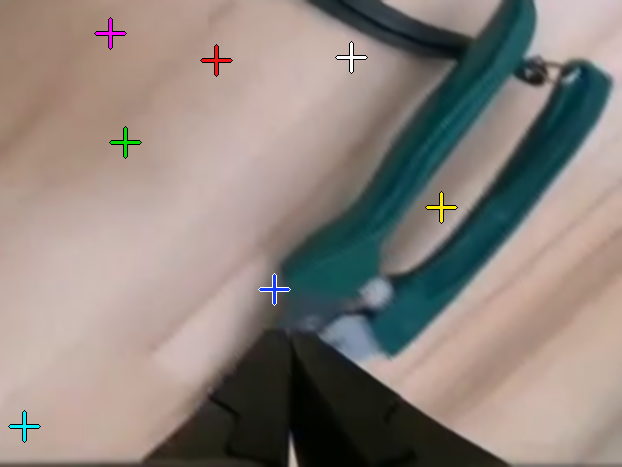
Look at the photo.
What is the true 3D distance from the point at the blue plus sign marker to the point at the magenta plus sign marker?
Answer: 8.3 centimeters.
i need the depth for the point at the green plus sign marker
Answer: 12.1 centimeters.
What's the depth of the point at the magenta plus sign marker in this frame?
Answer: 11.0 centimeters.
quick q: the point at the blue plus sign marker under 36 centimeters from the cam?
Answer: Yes.
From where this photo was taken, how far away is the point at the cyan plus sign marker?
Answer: 14.0 centimeters.
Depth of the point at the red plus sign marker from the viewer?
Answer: 12.3 centimeters.
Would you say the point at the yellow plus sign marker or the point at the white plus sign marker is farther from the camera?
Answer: The point at the yellow plus sign marker.
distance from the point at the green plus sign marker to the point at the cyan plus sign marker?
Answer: 8.4 centimeters.
